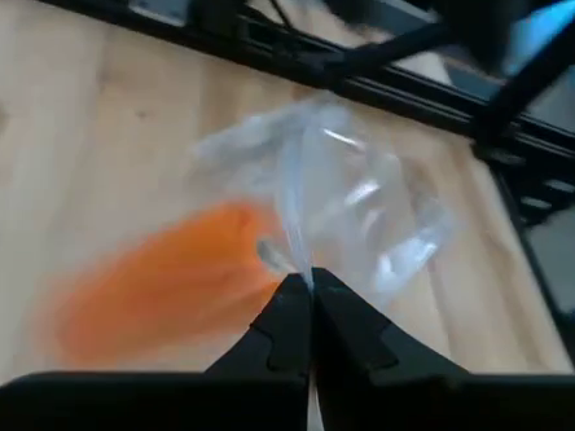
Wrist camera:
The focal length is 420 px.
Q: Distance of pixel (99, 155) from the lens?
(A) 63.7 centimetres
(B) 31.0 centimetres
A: (B)
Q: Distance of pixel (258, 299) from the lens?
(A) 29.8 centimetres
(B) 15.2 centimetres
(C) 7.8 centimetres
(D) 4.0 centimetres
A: (A)
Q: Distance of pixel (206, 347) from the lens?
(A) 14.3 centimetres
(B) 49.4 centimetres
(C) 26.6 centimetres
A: (C)
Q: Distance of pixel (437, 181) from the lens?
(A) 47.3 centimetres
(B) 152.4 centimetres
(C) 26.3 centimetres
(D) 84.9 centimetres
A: (A)
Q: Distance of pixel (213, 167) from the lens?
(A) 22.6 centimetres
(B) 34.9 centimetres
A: (B)
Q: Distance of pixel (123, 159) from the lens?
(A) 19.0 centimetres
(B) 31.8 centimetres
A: (B)
